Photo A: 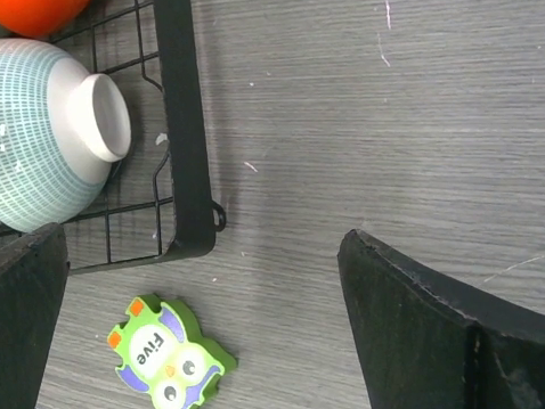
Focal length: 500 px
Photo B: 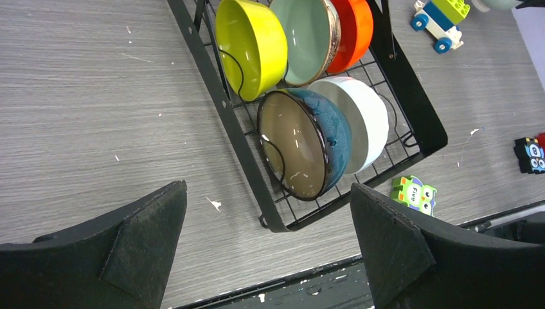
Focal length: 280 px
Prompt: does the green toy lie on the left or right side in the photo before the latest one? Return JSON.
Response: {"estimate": "left"}

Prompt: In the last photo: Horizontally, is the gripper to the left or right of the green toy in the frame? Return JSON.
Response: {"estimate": "left"}

